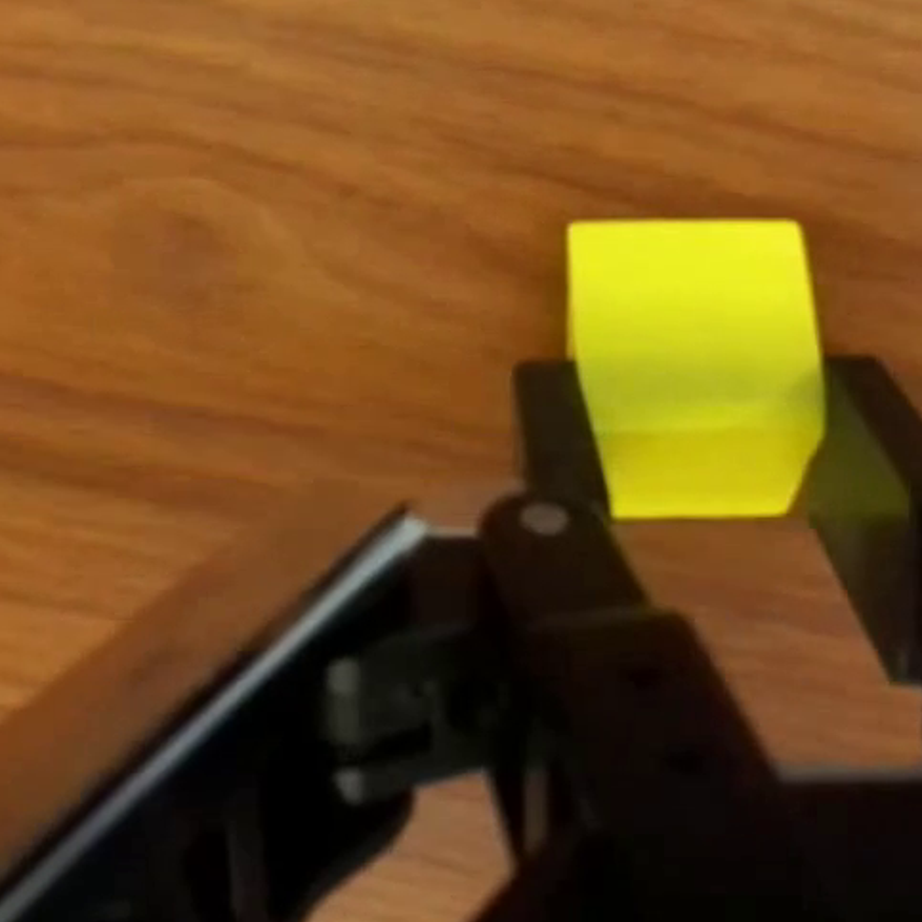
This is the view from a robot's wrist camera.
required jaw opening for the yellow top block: 28 millimetres
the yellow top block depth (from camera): 165 millimetres
